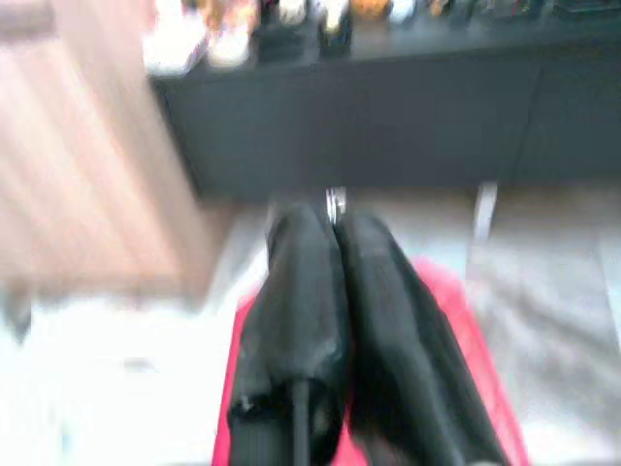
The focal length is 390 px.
- Which sits closer to the camera, pixel x=283, y=52 or pixel x=207, y=323, in this frame?
[A] pixel x=283, y=52
[B] pixel x=207, y=323
- [A]
- the depth at pixel x=162, y=77?
[A] 831 mm
[B] 403 mm
[C] 195 mm
[D] 95 mm
- [A]
- Depth to pixel x=243, y=186, please.
[A] 640 mm
[B] 996 mm
- [B]
- Which object has the greater depth, pixel x=158, y=416 or pixel x=22, y=372?
[A] pixel x=158, y=416
[B] pixel x=22, y=372
- [B]
- Please verify whether the lens is less than 600 mm from pixel x=219, y=77.
[A] Yes
[B] No
- [B]
- Now find how far pixel x=219, y=77 is from pixel x=283, y=52.
[A] 41 mm
[B] 77 mm
[C] 270 mm
[D] 144 mm
- [D]
- What's the straight distance from pixel x=207, y=323 over to pixel x=162, y=77?
[A] 380 mm
[B] 590 mm
[C] 915 mm
- [B]
